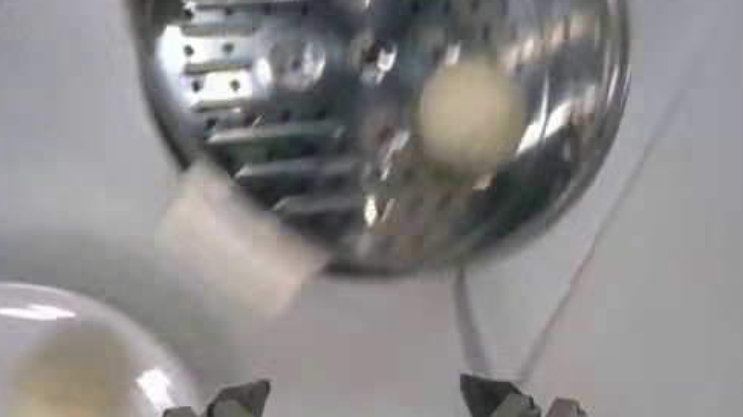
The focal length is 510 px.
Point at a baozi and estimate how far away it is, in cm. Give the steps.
Location: (471, 104)
Edges: (449, 167), (490, 64)
Apparent size = √((490 - 449)² + (167 - 64)²) = 111 px
Real size ≈ 6.9 cm
Distance = focal length · real size / apparent size = 510 · 6.9 / 111 = 31.7 cm
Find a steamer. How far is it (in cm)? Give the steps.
Location: (321, 145)
Edges: (162, 133), (616, 133)
Apparent size = 616 - 162 = 454 px
Real size ≈ 27.2 cm
Distance = focal length · real size / apparent size = 510 · 27.2 / 454 = 30.6 cm
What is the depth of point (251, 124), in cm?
31.4
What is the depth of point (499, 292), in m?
0.528
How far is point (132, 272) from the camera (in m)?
0.431
